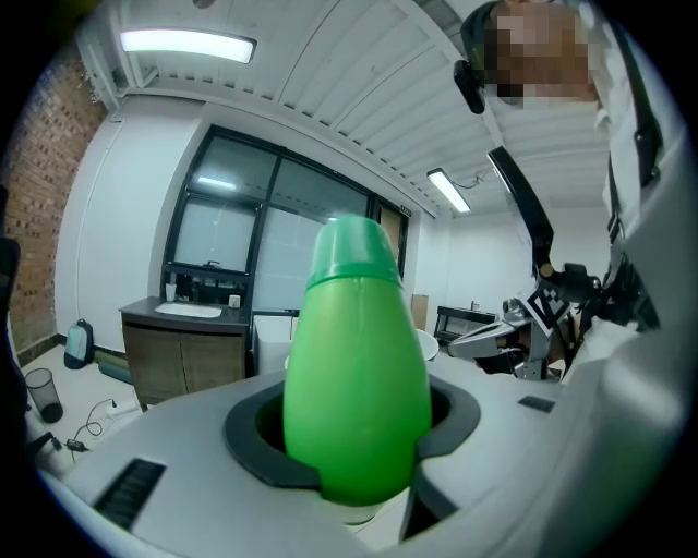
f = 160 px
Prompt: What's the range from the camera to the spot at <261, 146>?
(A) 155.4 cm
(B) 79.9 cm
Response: A

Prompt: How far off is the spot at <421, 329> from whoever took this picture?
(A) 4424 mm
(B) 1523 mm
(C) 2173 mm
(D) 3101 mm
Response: D

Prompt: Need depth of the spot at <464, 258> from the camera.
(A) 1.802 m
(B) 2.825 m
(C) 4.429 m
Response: B

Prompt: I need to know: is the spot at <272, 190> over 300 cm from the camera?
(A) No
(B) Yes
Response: A

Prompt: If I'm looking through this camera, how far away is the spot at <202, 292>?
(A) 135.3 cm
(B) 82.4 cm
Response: A

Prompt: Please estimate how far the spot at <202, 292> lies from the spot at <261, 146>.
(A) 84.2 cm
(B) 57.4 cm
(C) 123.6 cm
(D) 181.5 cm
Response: D

